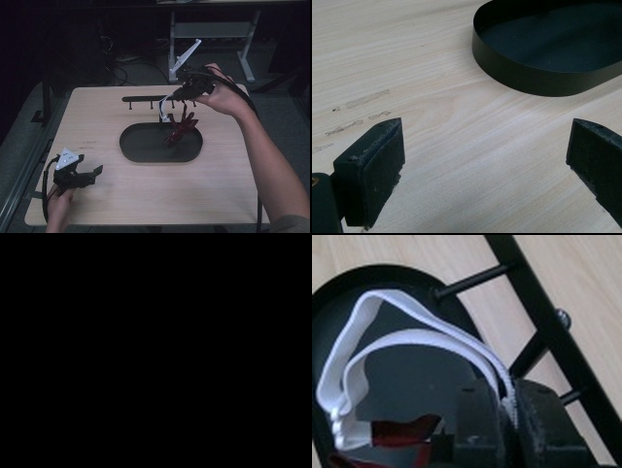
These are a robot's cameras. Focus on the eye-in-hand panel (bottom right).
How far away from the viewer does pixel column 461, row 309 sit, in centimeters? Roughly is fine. 36 cm.
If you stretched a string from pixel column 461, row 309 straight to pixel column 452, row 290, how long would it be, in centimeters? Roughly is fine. 18 cm.
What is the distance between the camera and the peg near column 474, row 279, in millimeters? 187 mm.
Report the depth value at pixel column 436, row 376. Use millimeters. 360 mm.
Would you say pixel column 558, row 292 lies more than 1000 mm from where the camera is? No.
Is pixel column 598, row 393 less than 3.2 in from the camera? No.
